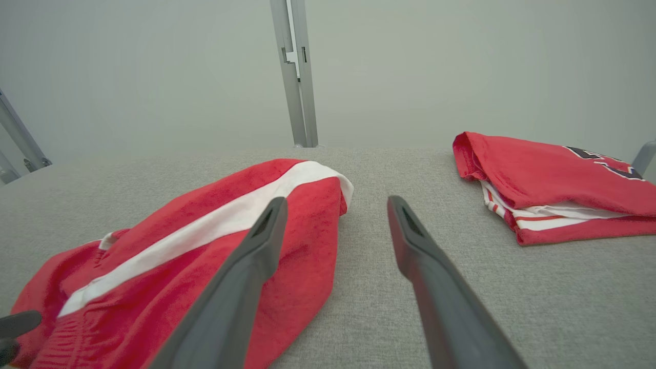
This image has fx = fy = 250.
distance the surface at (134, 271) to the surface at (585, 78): 904 millimeters
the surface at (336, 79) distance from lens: 650 millimeters
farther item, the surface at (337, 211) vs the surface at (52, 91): the surface at (52, 91)
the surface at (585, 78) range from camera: 576 millimeters
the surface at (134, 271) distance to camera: 150 millimeters
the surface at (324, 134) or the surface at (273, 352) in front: the surface at (273, 352)
